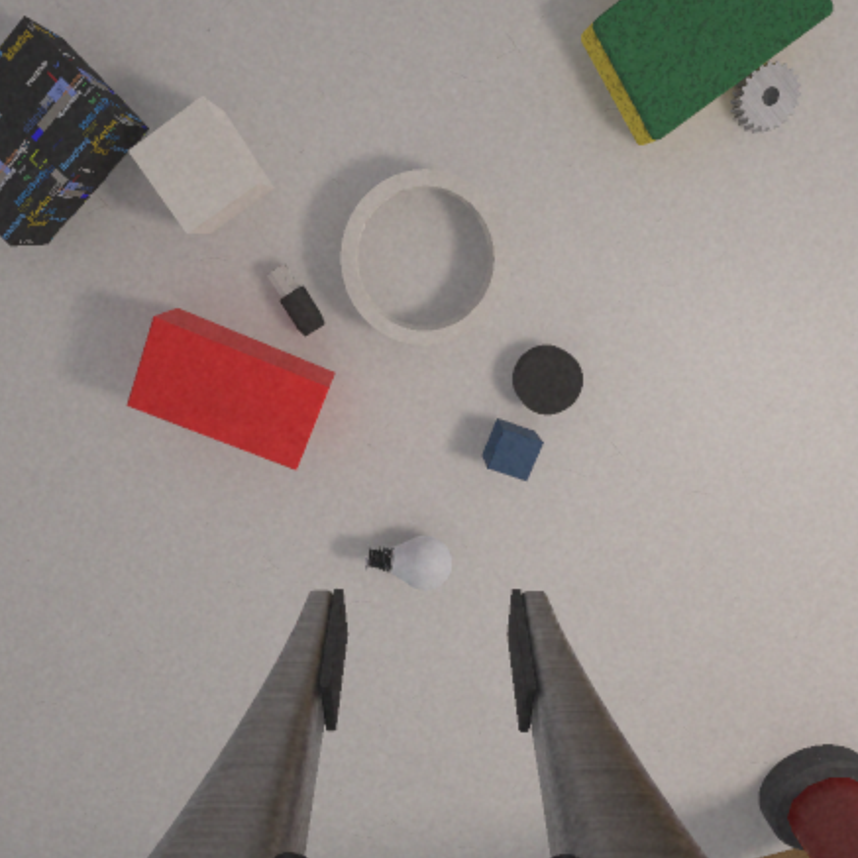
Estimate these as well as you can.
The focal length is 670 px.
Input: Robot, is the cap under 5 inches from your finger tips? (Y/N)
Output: N
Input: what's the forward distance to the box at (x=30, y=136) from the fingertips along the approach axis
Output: Around 10.0 inches to go.
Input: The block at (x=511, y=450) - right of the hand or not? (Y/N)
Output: Y
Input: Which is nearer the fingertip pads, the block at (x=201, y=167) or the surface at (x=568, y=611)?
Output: I'd say the block at (x=201, y=167).
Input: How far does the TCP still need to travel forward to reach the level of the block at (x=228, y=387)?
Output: Roughly 8.6 inches ahead of the tips.
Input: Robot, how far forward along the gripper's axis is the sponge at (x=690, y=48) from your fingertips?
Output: I'd say 11.5 inches.
